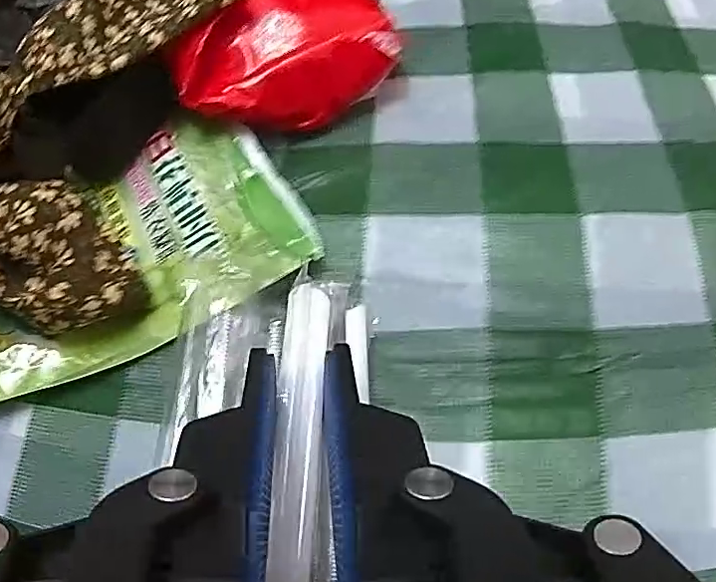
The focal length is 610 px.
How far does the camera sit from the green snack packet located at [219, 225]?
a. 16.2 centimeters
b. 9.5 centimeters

a.

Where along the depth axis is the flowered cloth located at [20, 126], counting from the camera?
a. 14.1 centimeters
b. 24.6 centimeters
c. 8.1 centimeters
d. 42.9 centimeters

a.

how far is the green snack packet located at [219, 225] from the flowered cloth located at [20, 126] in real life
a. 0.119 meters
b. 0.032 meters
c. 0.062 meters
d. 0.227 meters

c.

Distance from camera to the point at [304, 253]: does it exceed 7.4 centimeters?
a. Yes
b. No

a.

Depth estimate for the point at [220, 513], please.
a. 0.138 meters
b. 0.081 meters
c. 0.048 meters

b.

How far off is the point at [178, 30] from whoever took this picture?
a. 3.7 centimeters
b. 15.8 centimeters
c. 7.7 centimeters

b.

